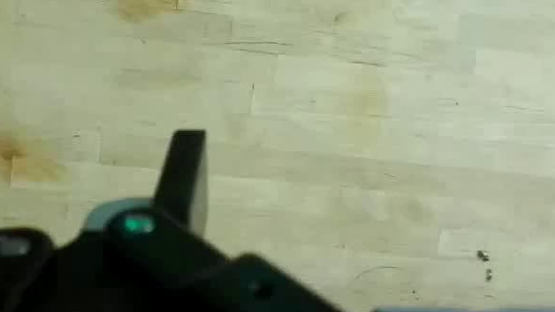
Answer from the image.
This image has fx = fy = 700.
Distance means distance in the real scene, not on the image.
how far between point <479, 6> and point <468, 101>
Roughly is fine.

71 millimetres

Point <56, 33> is how far from the camera? Roughly is fine.

480 millimetres

Please compute the straight-line distance between point <458, 199> and point <307, 73>. Roughly is fine.

152 millimetres

